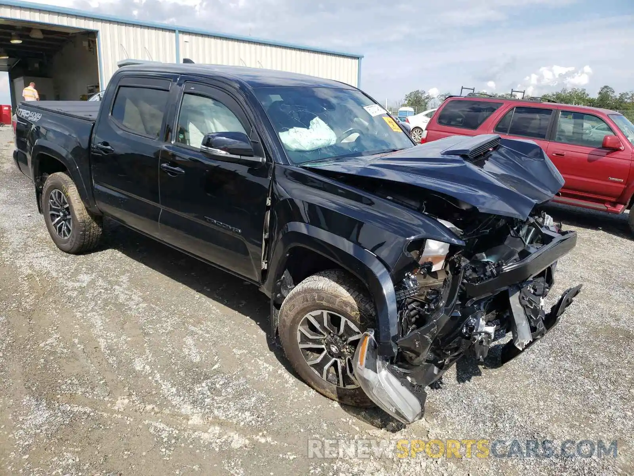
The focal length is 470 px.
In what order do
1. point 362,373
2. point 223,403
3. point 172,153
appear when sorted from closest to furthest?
point 362,373, point 223,403, point 172,153

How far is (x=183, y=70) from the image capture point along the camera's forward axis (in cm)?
371

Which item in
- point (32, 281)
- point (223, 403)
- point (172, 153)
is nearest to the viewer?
point (223, 403)

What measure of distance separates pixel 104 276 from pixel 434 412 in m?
3.32

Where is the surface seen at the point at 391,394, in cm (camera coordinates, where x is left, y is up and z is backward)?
(-37, -78, -230)

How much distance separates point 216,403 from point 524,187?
7.44 ft

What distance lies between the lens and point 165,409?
2746 millimetres

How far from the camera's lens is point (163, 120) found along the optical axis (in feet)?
12.2

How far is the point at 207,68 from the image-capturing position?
3.72m

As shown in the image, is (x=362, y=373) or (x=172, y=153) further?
(x=172, y=153)

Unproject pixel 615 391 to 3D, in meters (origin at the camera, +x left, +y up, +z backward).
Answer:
(-1.99, -1.02, -3.10)

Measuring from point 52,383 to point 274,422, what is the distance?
4.75ft

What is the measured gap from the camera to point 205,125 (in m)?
3.52

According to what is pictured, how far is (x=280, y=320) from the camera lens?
2.93 m

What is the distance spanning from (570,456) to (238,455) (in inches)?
70.3

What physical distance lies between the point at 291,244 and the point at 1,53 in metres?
26.3

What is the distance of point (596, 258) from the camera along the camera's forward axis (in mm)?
5715

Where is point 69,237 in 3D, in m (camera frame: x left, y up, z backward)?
(2.59, 0.01, -4.88)

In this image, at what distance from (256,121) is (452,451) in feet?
7.63

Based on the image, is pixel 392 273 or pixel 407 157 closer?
pixel 392 273

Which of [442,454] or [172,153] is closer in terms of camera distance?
[442,454]

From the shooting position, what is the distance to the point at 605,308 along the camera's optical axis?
434 cm

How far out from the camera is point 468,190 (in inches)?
97.3
